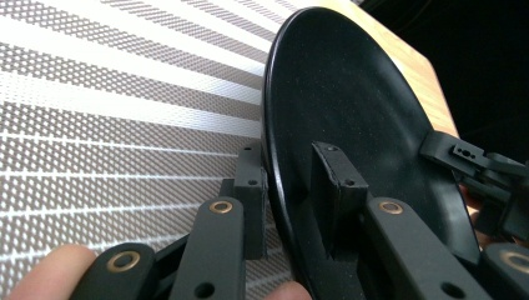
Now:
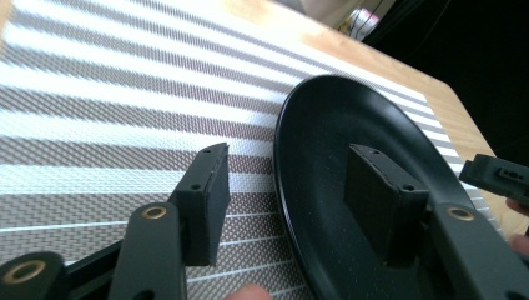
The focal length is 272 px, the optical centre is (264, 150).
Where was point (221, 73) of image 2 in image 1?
out of view
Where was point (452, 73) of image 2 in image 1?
[437, 53]
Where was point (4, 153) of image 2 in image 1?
out of view
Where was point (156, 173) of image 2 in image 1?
[46, 83]
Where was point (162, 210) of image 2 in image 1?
on the gripper
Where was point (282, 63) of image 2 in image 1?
out of view
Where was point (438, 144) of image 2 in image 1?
hidden
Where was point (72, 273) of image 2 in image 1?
on the gripper
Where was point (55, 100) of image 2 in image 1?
out of view
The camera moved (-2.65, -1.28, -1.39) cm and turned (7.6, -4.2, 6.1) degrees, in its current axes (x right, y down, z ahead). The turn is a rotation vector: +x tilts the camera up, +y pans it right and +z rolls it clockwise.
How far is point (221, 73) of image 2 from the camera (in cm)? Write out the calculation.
In image 1: out of view, so can't triangulate
Estimated depth ≈ 17.7 cm
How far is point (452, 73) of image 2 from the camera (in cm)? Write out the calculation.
In image 1: (437, 53)
Lens distortion: small
With the camera's turn undone = (437, 53) rotated by (-7.6, 4.2, -6.1) degrees = (448, 70)
Disparity in x = 448 - 452 = -4 px, too small to triangulate
Estimated depth ≈ 129.0 cm
